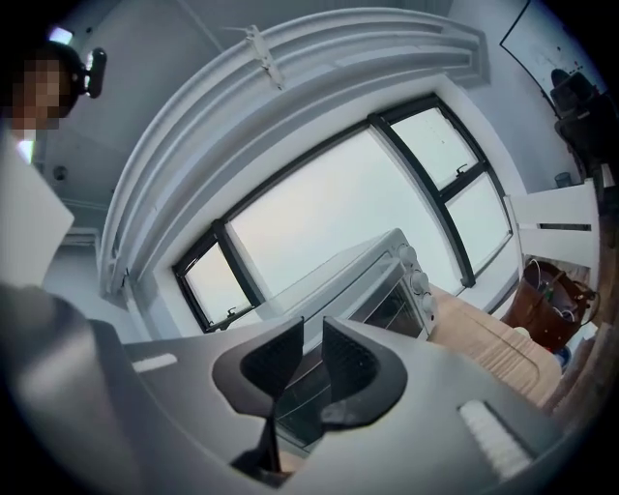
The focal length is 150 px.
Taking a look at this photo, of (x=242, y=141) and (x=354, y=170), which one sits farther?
(x=354, y=170)

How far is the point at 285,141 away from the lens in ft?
2.829

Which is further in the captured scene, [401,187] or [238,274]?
[238,274]

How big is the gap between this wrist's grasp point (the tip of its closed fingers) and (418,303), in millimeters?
285

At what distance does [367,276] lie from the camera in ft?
0.735

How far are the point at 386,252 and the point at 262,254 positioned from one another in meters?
1.127

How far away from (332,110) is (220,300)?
193.1cm

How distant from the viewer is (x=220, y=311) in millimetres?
1343

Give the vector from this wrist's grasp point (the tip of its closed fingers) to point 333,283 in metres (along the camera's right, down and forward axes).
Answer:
(0.039, 0.004, 0.100)

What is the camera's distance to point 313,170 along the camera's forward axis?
113.0cm

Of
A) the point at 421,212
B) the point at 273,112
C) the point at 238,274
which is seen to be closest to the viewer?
the point at 273,112

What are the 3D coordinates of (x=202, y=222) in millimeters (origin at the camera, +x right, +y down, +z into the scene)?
(-982, -196, 1131)

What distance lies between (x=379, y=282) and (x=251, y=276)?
1241mm

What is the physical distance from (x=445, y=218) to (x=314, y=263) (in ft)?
3.620

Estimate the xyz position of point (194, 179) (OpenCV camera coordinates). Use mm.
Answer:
(-934, -524, 927)

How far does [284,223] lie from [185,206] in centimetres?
89.2

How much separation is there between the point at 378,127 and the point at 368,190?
0.576 metres

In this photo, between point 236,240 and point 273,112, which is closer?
point 273,112

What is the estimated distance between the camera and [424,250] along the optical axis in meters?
1.001

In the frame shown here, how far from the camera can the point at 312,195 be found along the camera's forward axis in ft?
3.737

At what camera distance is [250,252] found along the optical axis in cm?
125.0

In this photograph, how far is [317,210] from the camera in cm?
113.6

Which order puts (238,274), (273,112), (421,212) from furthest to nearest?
(238,274)
(421,212)
(273,112)

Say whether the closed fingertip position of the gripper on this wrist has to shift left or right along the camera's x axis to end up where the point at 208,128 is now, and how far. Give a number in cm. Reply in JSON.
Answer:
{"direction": "left", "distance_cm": 60.0}

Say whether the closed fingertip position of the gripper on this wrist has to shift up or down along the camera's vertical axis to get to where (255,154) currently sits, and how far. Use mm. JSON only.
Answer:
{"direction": "up", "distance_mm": 670}

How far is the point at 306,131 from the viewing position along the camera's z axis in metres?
0.858

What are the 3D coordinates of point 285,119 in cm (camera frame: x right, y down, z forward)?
(-17.8, -87.3, 82.3)
